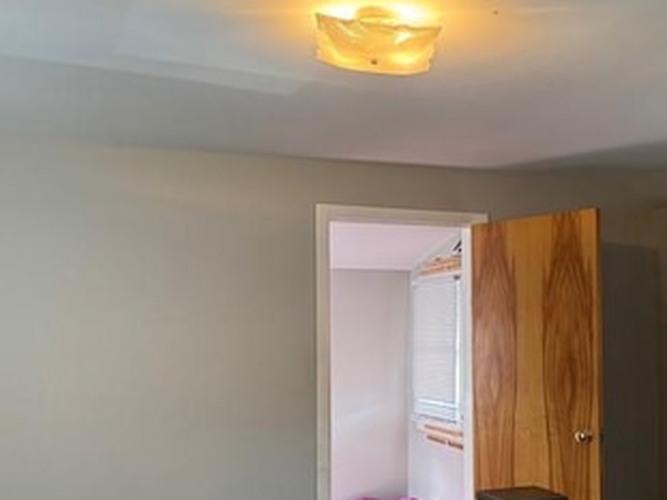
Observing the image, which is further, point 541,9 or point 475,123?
point 475,123

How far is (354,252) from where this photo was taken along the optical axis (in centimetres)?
568

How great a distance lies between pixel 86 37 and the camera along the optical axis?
2455 mm

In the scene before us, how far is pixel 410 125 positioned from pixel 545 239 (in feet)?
3.28

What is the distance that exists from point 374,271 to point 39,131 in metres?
2.81

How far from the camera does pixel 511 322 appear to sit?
13.4 feet

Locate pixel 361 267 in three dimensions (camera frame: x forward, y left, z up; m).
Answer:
(5.96, -0.20, -0.12)

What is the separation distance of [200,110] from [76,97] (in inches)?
15.9

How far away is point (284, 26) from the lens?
2291mm

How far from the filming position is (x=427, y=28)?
7.09 feet

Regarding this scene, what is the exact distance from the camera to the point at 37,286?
378cm

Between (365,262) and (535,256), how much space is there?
1.99 metres

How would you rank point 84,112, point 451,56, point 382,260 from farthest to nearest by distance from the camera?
1. point 382,260
2. point 84,112
3. point 451,56

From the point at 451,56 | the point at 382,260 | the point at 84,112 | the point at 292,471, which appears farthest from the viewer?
the point at 382,260

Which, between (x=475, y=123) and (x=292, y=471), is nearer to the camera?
(x=475, y=123)

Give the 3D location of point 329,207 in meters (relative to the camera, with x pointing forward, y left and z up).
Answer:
(4.10, 0.01, 0.19)

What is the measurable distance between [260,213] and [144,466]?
1200mm

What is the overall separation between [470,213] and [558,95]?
57.3 inches

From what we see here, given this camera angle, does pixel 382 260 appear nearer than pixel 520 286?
No

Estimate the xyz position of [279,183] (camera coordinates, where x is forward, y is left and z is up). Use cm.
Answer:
(405, 23, 29)

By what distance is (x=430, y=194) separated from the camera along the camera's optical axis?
425cm

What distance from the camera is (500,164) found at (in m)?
4.14

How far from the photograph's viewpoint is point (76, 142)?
12.5 ft
